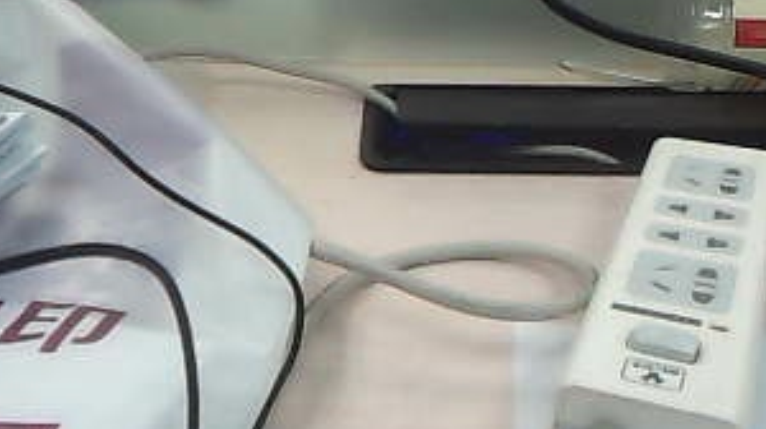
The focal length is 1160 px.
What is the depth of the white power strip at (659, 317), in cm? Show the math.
Actual size ~ 5.3 cm
Edges: (593, 301), (756, 342)
Size in pixels = sqrt((756 - 593)**2 + (342 - 301)**2) = 168 px
Distance from the camera = focal length * actual size / size in pixels = 1160 * 5.3 / 168 = 36.6 cm
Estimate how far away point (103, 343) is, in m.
0.37
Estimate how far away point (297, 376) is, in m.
0.41
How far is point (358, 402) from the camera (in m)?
0.40
